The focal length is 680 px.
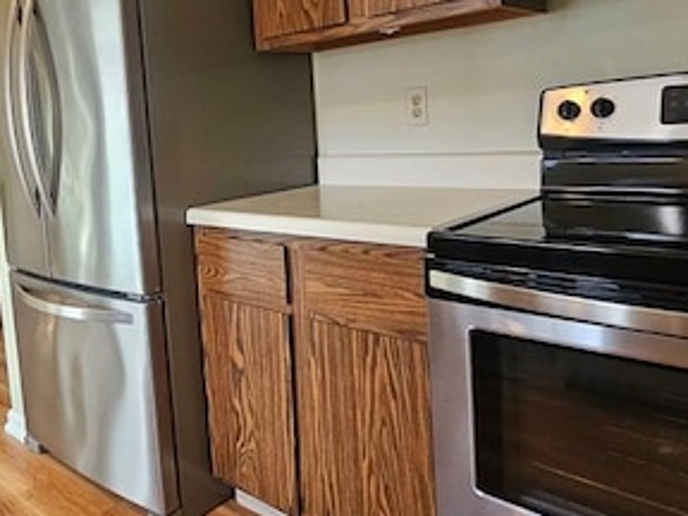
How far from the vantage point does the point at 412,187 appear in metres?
2.01

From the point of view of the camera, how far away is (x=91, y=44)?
67.9 inches

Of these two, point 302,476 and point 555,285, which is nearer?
point 555,285

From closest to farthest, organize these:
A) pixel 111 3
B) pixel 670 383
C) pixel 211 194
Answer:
pixel 670 383
pixel 111 3
pixel 211 194

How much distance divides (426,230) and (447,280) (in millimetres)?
123

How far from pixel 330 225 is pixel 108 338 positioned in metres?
0.82

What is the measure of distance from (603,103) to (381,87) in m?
0.76

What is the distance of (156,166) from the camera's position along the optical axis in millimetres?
1792

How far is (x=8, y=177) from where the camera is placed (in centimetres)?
221

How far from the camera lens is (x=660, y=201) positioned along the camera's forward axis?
1.33 metres

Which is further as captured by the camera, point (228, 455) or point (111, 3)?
point (228, 455)

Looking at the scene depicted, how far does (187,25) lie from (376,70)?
593mm

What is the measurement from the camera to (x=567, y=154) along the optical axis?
4.93 feet

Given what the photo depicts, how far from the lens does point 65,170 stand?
1907 mm

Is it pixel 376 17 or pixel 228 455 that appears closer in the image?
pixel 376 17

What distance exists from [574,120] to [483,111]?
41 centimetres

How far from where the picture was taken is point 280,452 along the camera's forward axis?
186cm

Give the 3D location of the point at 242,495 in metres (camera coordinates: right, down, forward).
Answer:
(-0.32, 0.70, 2.11)

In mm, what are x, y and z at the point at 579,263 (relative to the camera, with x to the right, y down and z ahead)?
(368, 0, 1169)

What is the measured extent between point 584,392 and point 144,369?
1159 mm

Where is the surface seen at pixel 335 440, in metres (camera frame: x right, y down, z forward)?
(-0.03, 0.43, 1.72)

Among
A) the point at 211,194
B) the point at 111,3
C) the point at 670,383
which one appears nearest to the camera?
the point at 670,383

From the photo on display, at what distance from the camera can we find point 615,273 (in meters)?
1.14
